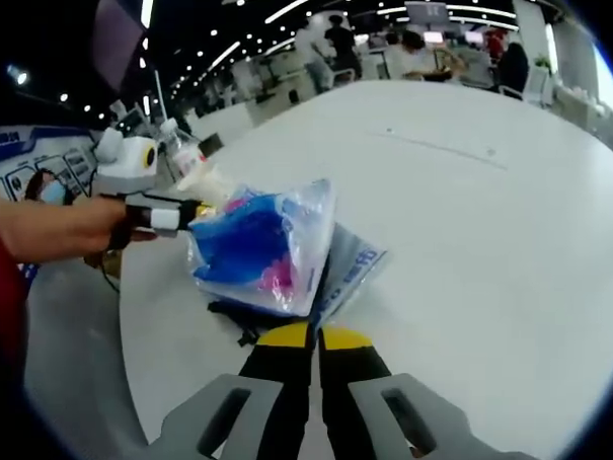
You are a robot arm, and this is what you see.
The camera is separated from the bottle at [190, 164] by 32.3 centimetres.
From the camera's viewpoint, the farther of the bag at [251, 250] and the spot at pixel [178, 160] is the spot at pixel [178, 160].
Measured in 3D, the distance from the bag at [251, 250] to the spot at pixel [157, 315] is 20.7 centimetres.
